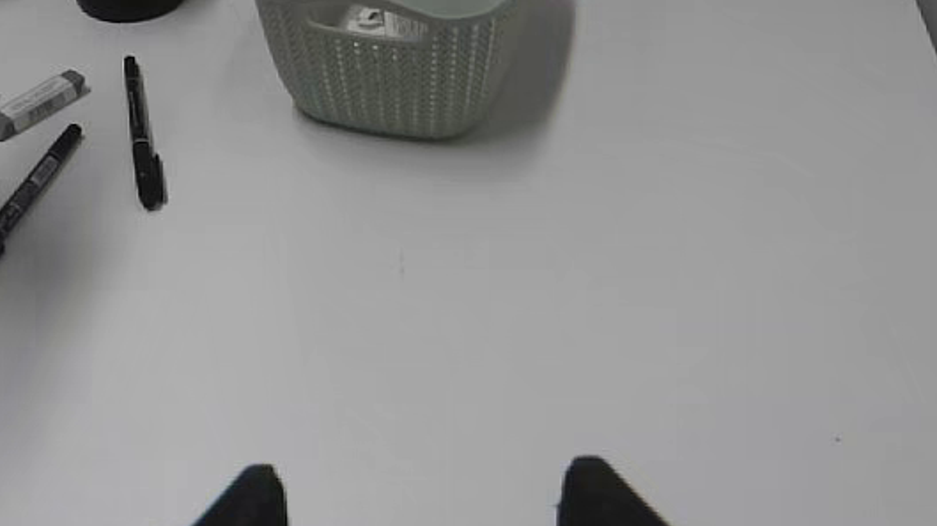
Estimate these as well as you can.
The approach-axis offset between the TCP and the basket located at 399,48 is 15 inches.
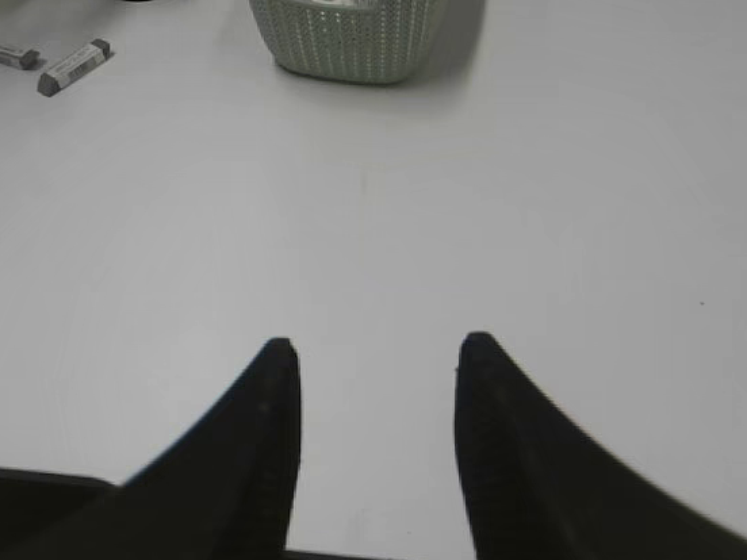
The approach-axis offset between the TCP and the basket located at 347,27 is 15 inches.
